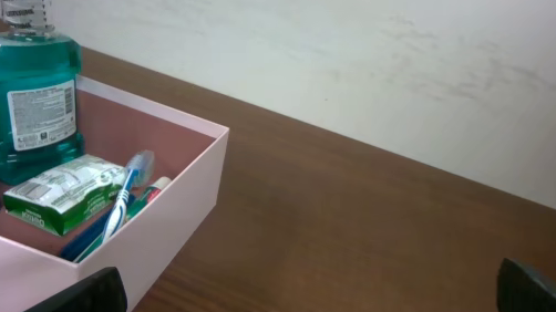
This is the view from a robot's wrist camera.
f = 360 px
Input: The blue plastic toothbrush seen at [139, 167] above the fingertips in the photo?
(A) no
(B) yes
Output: (B) yes
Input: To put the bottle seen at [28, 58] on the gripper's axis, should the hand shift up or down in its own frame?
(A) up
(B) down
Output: (A) up
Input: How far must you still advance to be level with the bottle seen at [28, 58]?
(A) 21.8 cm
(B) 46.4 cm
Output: (A) 21.8 cm
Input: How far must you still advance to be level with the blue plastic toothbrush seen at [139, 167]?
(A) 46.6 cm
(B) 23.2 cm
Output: (B) 23.2 cm
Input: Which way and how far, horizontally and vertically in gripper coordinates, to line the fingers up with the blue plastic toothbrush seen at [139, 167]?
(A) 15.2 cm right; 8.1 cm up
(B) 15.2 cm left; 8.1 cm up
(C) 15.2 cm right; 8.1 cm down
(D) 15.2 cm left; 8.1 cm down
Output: (D) 15.2 cm left; 8.1 cm down
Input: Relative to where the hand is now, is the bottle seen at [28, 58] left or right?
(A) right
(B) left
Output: (B) left
